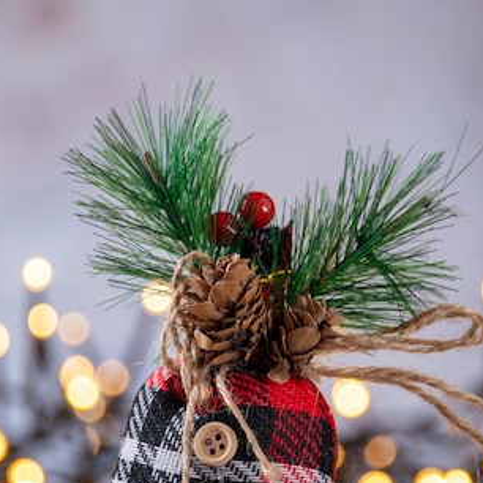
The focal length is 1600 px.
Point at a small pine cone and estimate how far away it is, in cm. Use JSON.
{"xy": [223, 311], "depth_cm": 51.6}
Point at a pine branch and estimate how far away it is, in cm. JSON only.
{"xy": [153, 185], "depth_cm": 53.9}
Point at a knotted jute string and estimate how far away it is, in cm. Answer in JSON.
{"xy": [363, 373], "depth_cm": 53.3}
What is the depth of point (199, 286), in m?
0.52
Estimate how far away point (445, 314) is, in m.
0.54
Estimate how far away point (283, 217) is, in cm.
54.4
